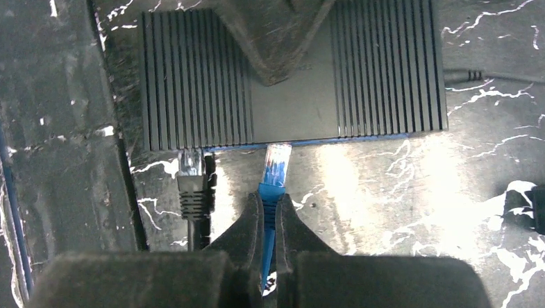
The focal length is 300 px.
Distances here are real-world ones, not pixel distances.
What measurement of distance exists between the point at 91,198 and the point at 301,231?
0.425ft

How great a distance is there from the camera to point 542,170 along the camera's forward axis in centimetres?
16.0

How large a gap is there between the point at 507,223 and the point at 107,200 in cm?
21.9

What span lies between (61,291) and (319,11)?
0.109 meters

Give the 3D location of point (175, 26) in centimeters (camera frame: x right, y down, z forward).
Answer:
(-4.5, -5.9, 14.1)

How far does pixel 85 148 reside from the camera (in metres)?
0.166

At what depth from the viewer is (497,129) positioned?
0.531 ft

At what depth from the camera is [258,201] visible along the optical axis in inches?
5.11

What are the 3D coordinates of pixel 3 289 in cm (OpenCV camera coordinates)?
(-14.5, 7.3, 15.9)

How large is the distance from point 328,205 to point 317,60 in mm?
74

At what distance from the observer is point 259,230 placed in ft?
0.314

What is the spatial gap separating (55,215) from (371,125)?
17.4 cm

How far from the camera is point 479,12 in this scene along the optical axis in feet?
0.541

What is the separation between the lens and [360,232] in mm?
160

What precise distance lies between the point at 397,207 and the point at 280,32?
0.109 meters

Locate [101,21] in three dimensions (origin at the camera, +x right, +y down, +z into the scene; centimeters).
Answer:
(-9.4, -7.3, 16.7)

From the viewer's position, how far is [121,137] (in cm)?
16.7

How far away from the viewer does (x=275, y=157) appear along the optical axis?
0.475 ft
